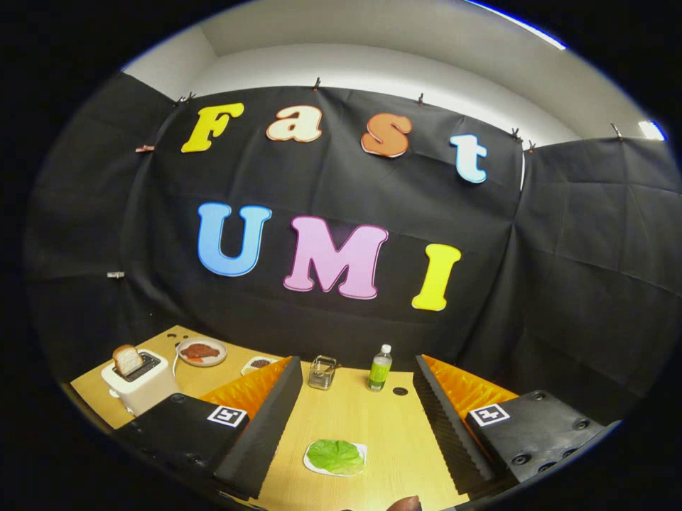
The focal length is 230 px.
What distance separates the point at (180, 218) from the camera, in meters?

0.837 meters

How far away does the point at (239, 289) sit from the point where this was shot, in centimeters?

86.4 centimeters

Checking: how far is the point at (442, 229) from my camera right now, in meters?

0.843 meters

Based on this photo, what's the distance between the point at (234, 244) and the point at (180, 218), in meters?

0.322 meters

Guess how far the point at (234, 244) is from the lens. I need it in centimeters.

84.6 centimeters

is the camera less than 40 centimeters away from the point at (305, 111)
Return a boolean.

False

